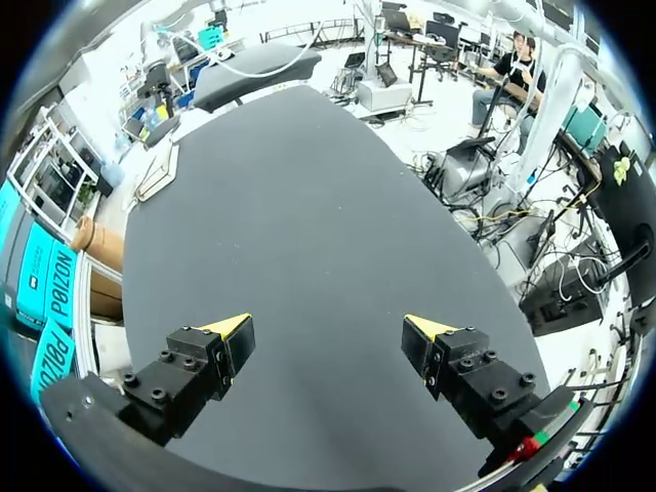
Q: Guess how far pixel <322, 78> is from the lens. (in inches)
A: 85.8 in
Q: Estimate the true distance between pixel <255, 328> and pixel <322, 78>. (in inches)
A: 115.4 in
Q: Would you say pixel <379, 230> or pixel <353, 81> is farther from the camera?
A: Pixel <353, 81>
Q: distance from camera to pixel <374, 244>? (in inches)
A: 12.6 in
